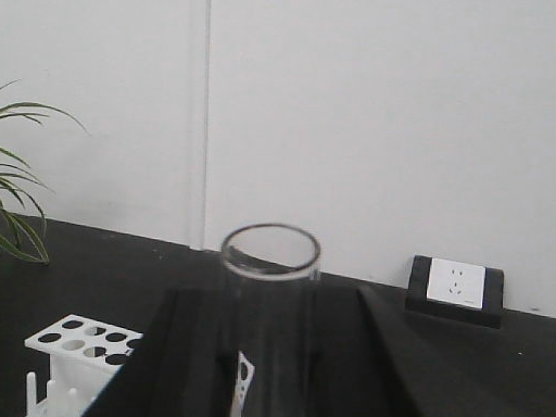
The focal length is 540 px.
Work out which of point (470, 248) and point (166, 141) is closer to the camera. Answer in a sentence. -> Looking at point (470, 248) and point (166, 141), what sits nearer the lens is point (470, 248).
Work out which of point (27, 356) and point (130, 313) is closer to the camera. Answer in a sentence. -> Looking at point (27, 356) and point (130, 313), what sits nearer the lens is point (27, 356).
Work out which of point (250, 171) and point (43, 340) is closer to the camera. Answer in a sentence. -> Looking at point (250, 171) and point (43, 340), what sits nearer the lens is point (43, 340).
